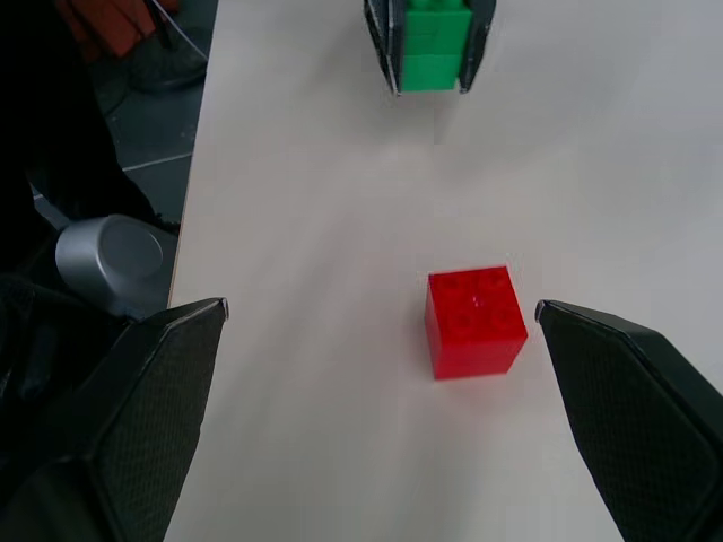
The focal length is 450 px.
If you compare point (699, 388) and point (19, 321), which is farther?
point (19, 321)

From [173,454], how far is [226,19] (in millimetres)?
386

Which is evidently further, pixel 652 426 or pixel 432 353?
pixel 432 353

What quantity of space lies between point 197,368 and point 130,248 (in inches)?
13.77

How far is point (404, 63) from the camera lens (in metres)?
0.199

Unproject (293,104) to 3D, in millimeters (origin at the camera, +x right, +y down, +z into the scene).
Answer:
(-41, -109, 290)

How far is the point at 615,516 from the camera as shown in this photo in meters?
0.072

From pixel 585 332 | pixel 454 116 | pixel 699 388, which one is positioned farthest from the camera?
pixel 454 116

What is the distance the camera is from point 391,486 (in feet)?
0.526

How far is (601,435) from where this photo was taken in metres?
0.076

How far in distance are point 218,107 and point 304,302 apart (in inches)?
6.74

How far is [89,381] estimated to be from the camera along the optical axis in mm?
61

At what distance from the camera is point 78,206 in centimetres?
86.1

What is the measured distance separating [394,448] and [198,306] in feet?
0.359

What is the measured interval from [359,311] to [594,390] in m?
0.129

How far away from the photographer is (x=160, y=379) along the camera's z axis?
0.067 meters

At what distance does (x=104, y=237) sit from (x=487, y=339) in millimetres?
344

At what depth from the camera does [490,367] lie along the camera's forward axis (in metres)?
0.172

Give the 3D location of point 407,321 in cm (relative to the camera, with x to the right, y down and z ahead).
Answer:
(2.3, 2.2, 19.8)

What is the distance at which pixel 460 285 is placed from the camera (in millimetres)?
164

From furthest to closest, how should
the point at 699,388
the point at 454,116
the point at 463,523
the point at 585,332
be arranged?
1. the point at 454,116
2. the point at 463,523
3. the point at 585,332
4. the point at 699,388

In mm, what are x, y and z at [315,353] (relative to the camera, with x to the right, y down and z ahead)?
(-17, 36, 192)

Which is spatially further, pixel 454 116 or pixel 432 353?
pixel 454 116
